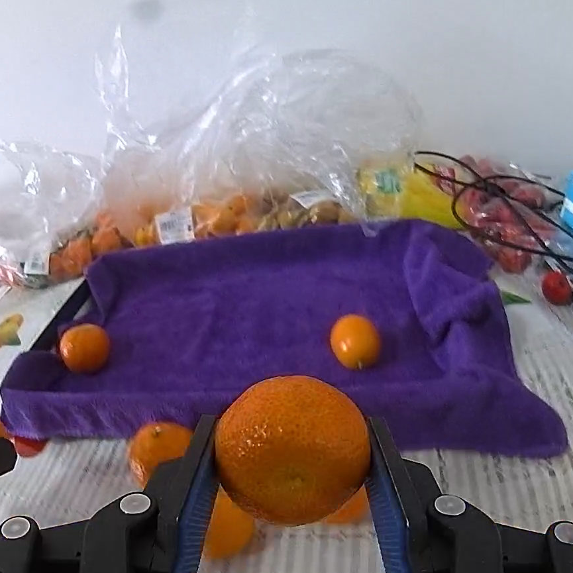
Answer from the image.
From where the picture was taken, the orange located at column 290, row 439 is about 9.4 cm away.
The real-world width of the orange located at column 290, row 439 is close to 3.9 cm.
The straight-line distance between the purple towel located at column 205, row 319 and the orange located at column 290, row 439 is 25.2 cm.
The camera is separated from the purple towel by 33.3 cm.
